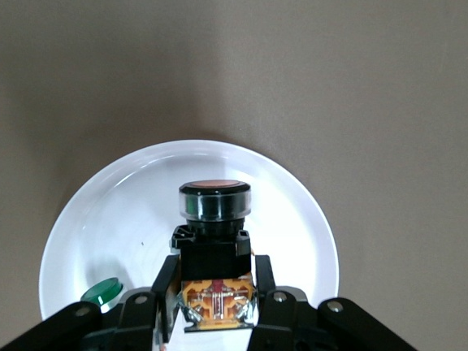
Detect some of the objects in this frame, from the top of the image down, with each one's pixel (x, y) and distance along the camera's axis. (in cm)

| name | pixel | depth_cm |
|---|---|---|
| white plate | [121, 223] | 19.8 |
| green plastic cap | [105, 291] | 17.9 |

